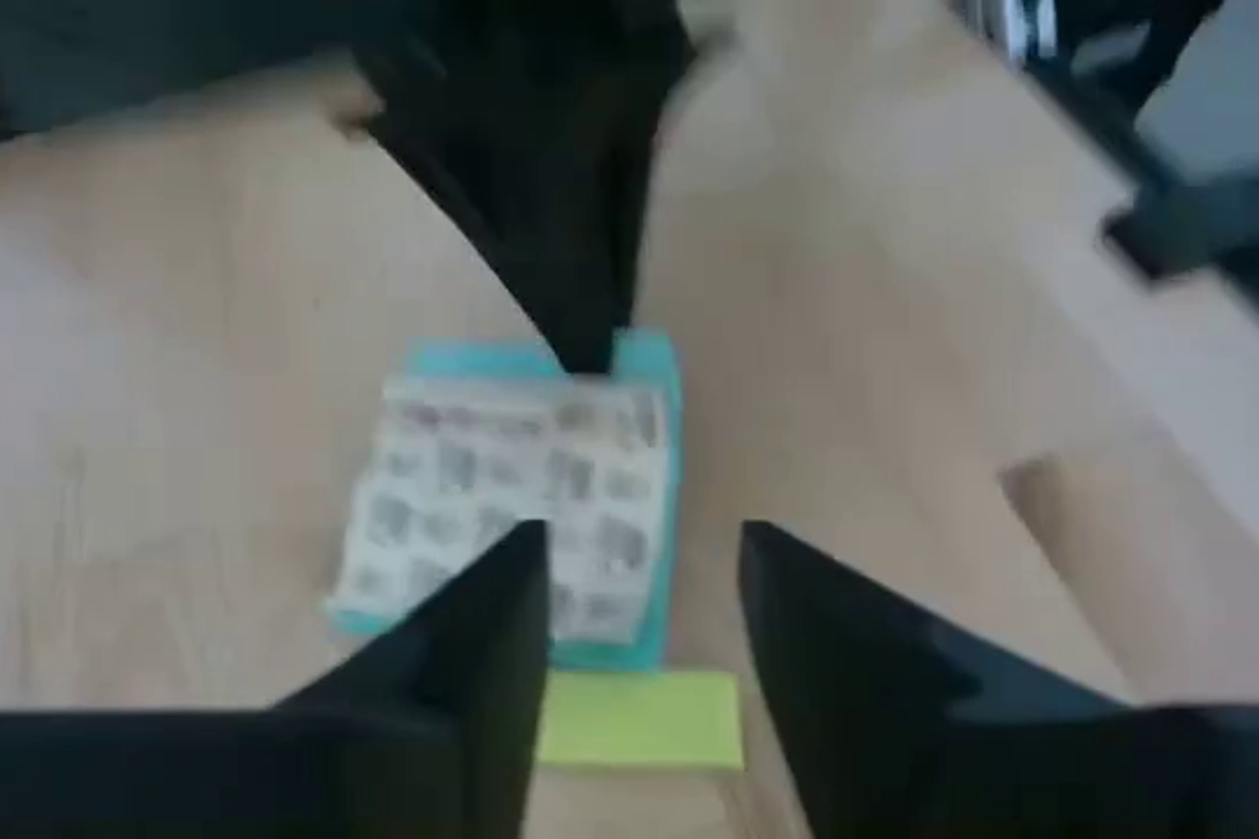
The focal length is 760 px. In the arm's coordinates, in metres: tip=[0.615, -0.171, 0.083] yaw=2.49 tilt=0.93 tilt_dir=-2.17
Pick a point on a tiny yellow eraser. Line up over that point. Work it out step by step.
Tiny yellow eraser: at (639, 716)
Spot straight below the gripper: (649, 682)
Error right in the image ≈ -0.003 m
Error up in the image ≈ -0.007 m
Image right, in the arm's axes = (cos(yaw), sin(yaw)) = (cos(2.49), sin(2.49)) = (-0.795, 0.606)
Image up, in the arm's axes = (-sin(yaw), cos(yaw)) = (-0.606, -0.795)
Move = error right × image right + error up × image up = -0.003 × (-0.795, 0.606) + (-0.007) × (-0.606, -0.795) = (0.007, 0.004) m
Goal = tip + move = (0.615, -0.171) + (0.007, 0.004) = (0.622, -0.167) m
Distance to move = √(0.007² + 0.004²) = 0.008 m
Lined up already (within 0.02 m)? 0.008 < 0.02, so yes
